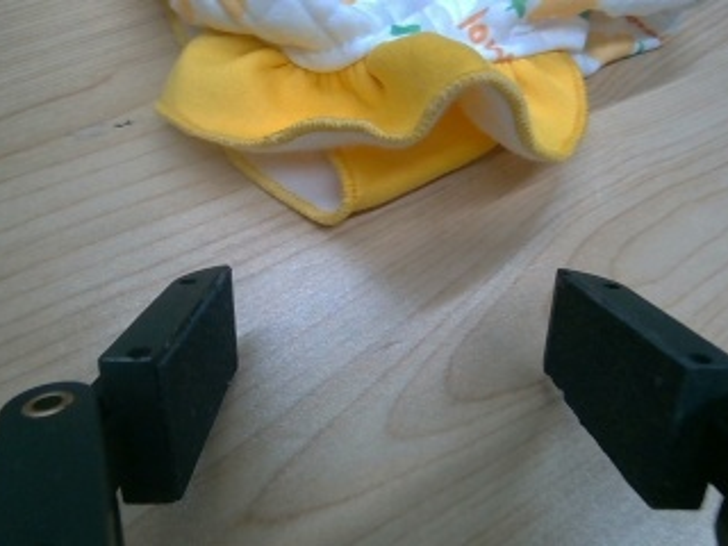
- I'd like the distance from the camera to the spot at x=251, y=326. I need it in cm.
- approx. 10.9 centimetres
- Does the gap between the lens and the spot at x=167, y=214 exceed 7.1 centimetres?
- yes
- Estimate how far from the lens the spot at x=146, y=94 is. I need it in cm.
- approx. 14.1 centimetres
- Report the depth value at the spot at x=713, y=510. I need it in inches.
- approx. 3.5 inches
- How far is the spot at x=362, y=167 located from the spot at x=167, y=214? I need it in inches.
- approx. 2.0 inches
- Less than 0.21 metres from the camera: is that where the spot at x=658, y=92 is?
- yes
